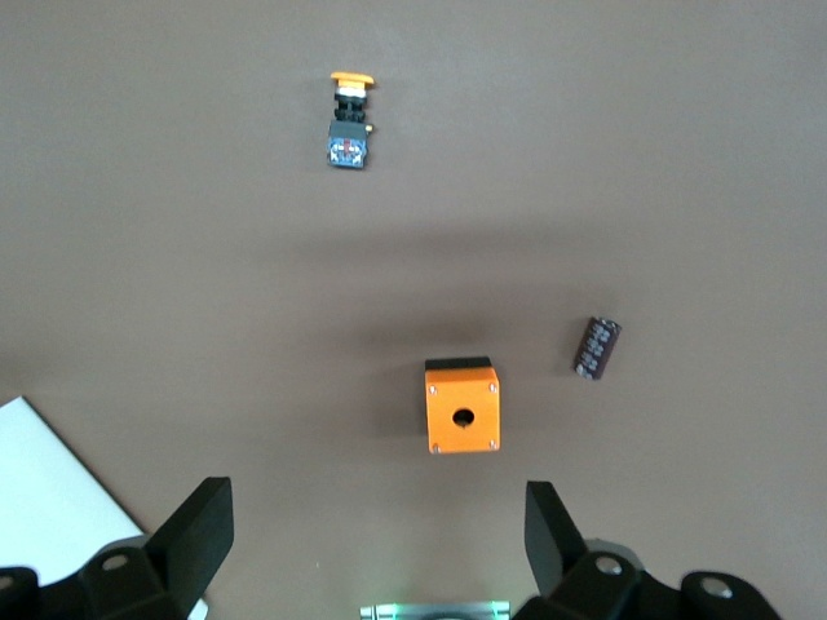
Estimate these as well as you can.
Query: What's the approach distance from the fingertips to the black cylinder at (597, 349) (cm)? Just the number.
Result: 35.5
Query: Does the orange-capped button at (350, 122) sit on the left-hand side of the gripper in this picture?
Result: Yes
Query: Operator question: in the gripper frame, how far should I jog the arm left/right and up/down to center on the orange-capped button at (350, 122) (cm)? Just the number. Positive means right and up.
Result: (-4.6, 19.7)
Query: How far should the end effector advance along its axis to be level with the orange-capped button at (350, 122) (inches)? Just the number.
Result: 12.3
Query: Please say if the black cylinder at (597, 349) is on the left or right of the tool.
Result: right
